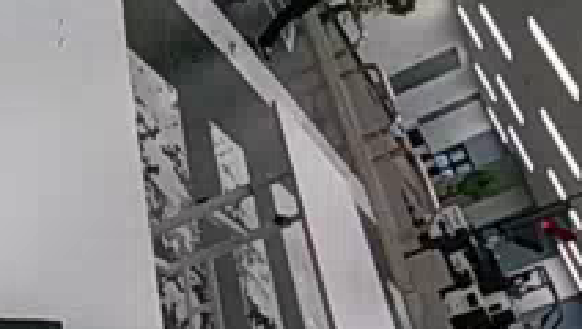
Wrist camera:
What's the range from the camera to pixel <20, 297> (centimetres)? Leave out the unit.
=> 47.4
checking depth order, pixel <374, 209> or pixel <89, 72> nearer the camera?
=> pixel <89, 72>
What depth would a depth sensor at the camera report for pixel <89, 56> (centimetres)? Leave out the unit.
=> 74.1
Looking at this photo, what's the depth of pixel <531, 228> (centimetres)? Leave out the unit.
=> 645.3
